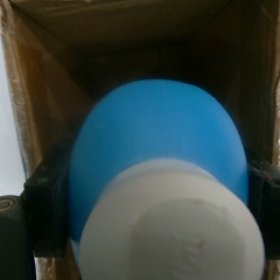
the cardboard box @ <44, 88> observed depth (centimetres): 11.4
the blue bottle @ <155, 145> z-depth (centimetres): 6.9
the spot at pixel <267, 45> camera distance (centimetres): 9.6
